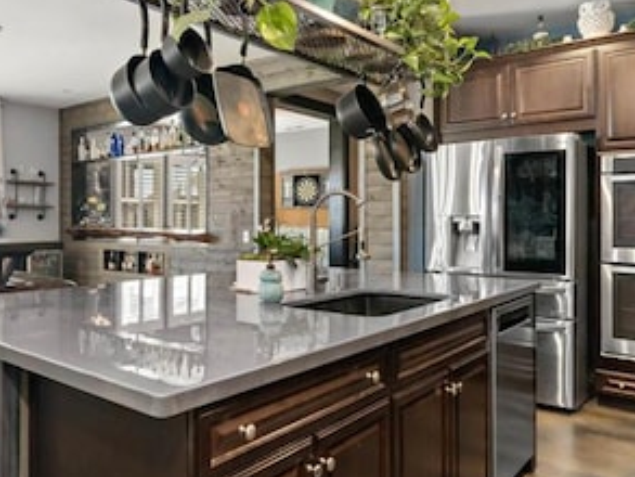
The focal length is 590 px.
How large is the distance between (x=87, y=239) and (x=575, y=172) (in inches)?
199

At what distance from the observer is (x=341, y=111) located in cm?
257

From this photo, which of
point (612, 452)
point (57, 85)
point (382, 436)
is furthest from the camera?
point (57, 85)

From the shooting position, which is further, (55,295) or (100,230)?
(100,230)

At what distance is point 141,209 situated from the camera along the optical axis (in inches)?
251

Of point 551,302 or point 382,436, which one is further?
point 551,302

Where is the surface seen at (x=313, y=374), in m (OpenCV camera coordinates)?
(-0.03, 0.32, 1.45)

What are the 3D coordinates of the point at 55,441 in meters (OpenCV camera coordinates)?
(-0.61, 0.48, 1.29)

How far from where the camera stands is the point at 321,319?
180cm

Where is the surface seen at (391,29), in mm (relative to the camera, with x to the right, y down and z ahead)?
(280, -883, 2581)

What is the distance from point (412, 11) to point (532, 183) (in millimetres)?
1944

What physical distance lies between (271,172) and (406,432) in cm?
391

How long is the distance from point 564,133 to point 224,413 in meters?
3.61

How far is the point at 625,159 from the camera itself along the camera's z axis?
4.14m

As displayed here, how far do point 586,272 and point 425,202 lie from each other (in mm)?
1046

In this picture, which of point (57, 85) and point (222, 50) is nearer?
point (222, 50)

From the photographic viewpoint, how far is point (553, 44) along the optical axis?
4357mm

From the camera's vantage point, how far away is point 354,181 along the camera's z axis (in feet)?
20.3

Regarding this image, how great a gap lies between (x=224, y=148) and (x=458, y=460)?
399cm

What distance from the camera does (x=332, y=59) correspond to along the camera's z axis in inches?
100

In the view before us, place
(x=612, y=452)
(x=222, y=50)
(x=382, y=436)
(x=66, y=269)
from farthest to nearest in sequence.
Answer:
(x=66, y=269) → (x=222, y=50) → (x=612, y=452) → (x=382, y=436)

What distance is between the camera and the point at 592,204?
447cm

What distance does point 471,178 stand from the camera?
14.1ft
